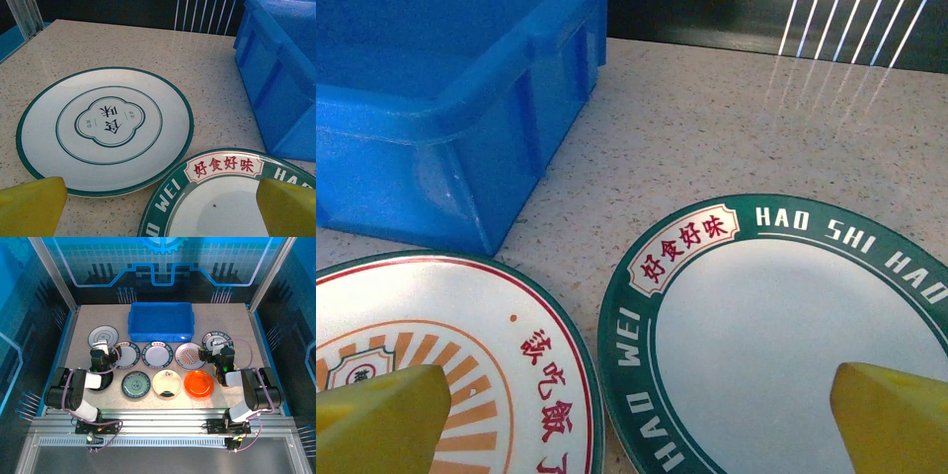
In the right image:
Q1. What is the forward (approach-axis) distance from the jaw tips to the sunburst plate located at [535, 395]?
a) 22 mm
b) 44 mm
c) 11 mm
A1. b

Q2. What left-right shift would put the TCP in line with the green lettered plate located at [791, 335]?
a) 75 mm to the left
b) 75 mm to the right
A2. b

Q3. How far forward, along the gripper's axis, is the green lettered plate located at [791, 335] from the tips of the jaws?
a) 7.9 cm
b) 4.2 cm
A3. a

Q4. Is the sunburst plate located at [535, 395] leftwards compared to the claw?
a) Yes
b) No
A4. a

